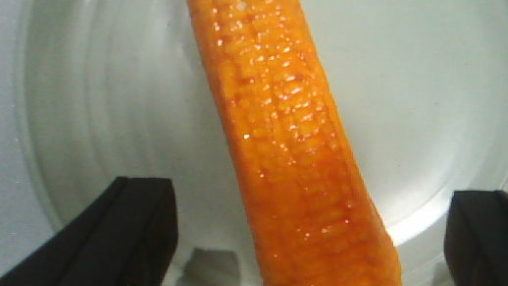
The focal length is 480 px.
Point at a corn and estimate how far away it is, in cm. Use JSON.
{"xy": [328, 260], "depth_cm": 13.7}
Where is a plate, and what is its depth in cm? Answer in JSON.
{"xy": [456, 11], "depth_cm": 18.8}
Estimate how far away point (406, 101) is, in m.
0.183
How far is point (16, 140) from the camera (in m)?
0.172
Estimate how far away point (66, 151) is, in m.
0.153
